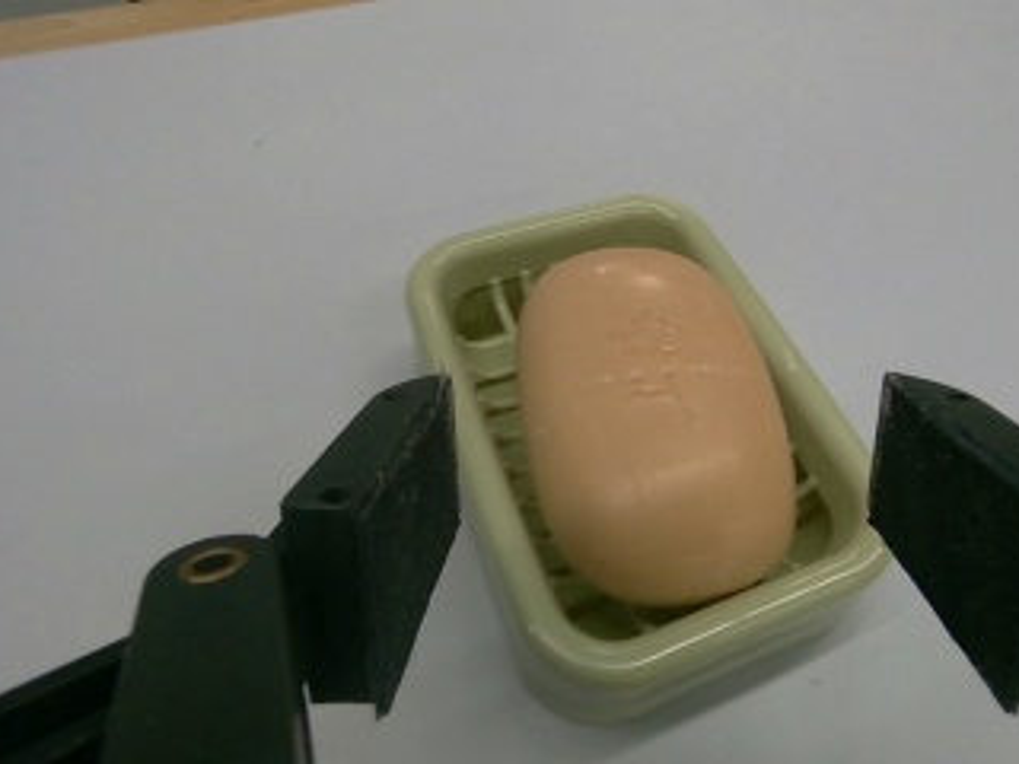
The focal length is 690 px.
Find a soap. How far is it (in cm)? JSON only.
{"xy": [654, 421], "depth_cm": 14.3}
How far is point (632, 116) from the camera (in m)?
0.28
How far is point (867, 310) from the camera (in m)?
0.22
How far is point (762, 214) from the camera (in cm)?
24.6
